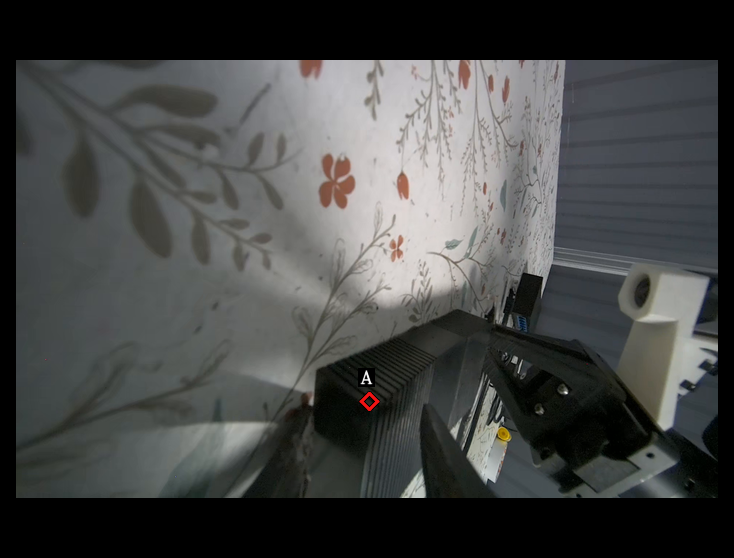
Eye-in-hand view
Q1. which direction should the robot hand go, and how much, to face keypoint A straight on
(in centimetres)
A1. The lateral and vertical move bringing the gripper in line with keypoint A is 0.2 cm to the right and 1.4 cm up.

